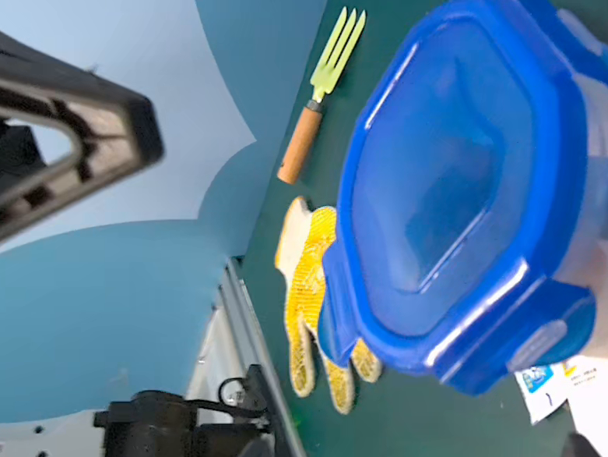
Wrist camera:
Which one is more distant from the lens: the surface at (x=442, y=211) or the surface at (x=301, y=380)?
A: the surface at (x=442, y=211) B: the surface at (x=301, y=380)
=> B
camera to the surface at (x=135, y=281) distance pls
A: 143.2 inches B: 30.4 inches C: 66.0 inches
=> B
What's the length of the vector from the surface at (x=504, y=345) to the surface at (x=555, y=118)?
A: 1.2 inches B: 1.7 inches
=> B
